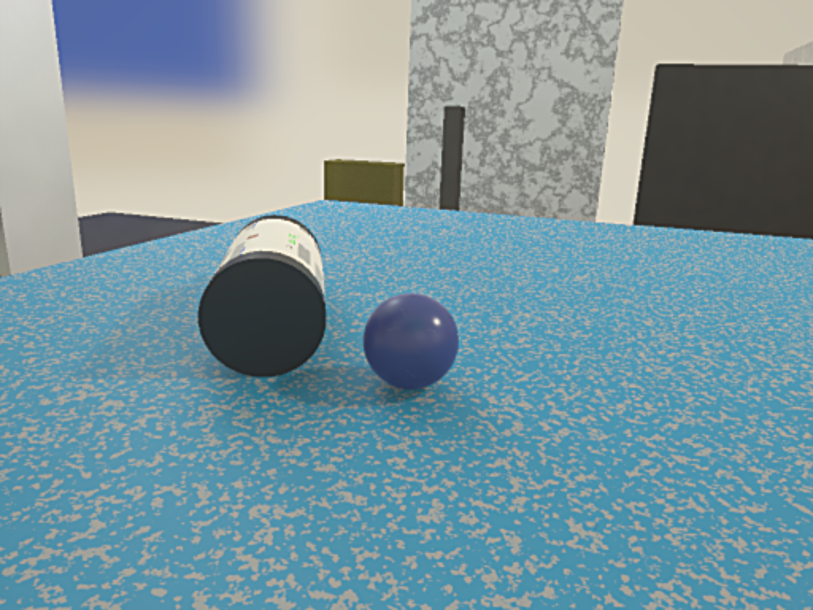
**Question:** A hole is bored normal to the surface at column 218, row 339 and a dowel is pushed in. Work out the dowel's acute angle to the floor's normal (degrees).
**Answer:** Roughly 90°.

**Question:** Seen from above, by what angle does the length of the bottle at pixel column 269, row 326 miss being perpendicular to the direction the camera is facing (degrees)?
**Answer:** Roughly 81°.

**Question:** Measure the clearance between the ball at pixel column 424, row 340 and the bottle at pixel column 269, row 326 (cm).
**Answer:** Roughly 1.8 cm.

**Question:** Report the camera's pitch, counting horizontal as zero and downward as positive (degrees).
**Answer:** Roughly 17°.

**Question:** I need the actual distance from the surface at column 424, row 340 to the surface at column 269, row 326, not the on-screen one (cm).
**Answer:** Roughly 7.3 cm.

